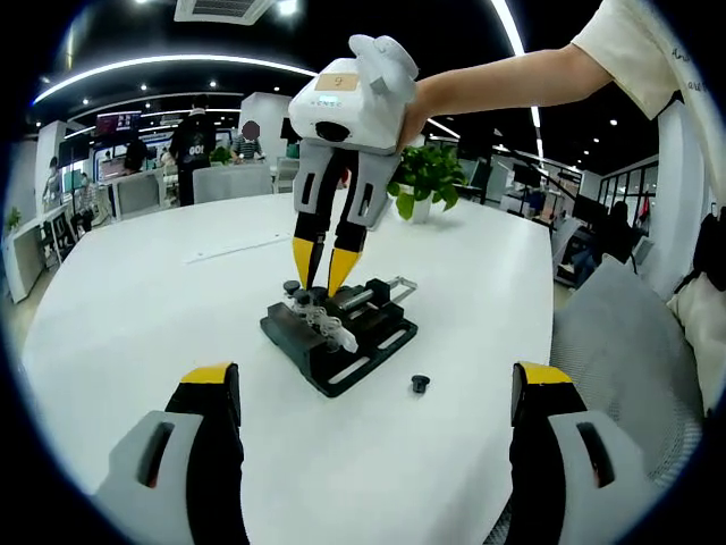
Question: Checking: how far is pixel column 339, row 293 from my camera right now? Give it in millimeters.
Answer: 315 mm.

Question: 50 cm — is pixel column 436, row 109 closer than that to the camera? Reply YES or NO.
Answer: YES.

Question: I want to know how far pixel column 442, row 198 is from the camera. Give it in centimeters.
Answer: 80.4 cm.

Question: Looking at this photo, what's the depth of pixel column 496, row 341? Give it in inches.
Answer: 11.5 in.

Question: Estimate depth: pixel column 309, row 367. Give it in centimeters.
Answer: 20.4 cm.

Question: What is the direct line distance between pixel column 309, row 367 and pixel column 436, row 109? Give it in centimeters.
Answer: 28.5 cm.

